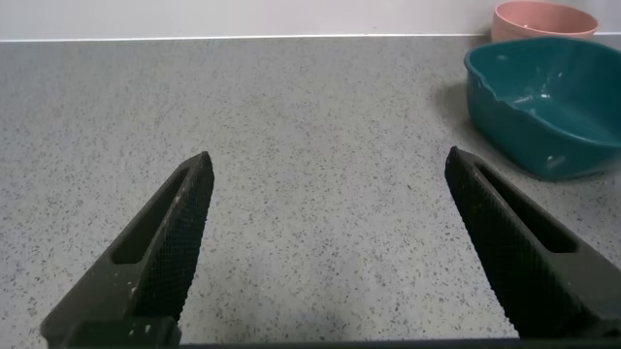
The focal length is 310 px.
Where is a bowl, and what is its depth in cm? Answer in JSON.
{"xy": [543, 19], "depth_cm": 53.9}
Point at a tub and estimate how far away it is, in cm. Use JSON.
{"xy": [548, 102], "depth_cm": 43.6}
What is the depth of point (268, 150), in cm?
36.9
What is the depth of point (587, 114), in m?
0.41
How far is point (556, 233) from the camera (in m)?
0.08
